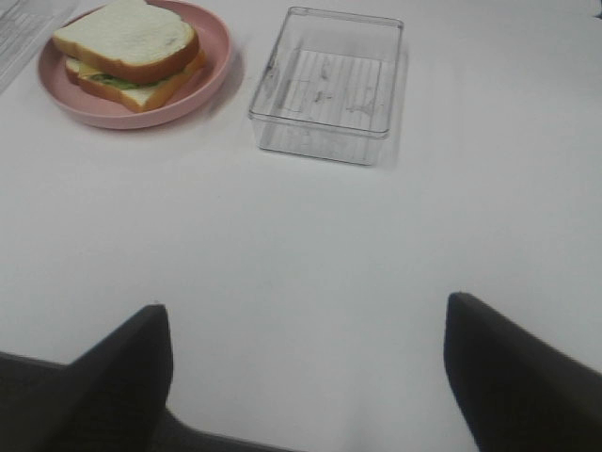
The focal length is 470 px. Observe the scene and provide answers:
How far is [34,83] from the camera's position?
1.686ft

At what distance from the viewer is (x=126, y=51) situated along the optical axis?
0.466m

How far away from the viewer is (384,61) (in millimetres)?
556

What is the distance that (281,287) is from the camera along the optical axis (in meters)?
0.377

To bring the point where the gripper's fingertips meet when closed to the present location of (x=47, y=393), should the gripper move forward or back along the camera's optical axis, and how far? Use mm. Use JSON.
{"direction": "back", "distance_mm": 42}

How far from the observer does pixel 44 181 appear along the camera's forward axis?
0.435m

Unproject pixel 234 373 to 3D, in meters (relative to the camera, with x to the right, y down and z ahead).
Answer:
(-0.048, 0.117, 0.336)

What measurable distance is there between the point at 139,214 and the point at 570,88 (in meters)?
0.481

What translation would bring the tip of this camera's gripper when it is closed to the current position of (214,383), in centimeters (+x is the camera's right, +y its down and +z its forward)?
(-6.1, 9.1, 21.1)

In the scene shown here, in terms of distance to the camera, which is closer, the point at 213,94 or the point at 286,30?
the point at 213,94

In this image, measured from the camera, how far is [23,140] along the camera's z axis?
46.4 centimetres

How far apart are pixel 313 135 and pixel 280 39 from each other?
0.456ft

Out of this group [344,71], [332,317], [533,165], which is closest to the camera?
[332,317]

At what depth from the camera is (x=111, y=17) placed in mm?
498

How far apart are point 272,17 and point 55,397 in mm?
594

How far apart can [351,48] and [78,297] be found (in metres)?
0.394

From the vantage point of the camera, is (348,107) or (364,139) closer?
(364,139)

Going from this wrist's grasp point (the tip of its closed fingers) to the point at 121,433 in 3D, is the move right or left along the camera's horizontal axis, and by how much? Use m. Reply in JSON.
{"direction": "left", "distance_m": 0.034}

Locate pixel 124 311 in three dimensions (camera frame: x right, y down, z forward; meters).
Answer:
(-0.135, 0.078, 0.361)

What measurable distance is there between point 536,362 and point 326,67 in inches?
19.66

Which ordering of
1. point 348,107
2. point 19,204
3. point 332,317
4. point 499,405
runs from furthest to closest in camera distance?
point 348,107, point 19,204, point 332,317, point 499,405

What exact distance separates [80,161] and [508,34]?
520 mm

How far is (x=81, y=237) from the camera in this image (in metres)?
0.400

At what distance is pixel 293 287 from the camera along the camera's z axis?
377mm

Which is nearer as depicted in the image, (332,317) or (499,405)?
(499,405)

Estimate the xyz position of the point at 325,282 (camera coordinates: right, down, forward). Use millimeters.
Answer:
(20, 59, 381)

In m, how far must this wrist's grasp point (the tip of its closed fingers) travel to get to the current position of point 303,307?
0.251
